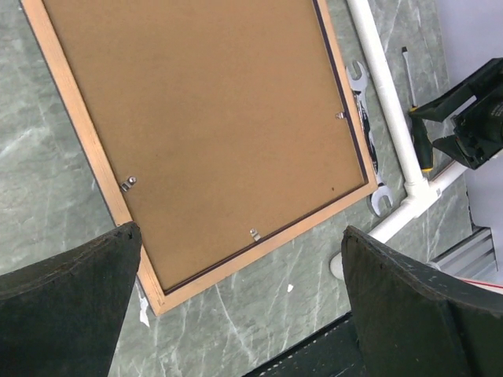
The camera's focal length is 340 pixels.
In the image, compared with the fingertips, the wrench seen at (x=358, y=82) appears higher.
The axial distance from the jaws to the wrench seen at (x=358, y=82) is 342 mm.
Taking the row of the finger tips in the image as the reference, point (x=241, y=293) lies below it.
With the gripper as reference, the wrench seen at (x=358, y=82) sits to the right.
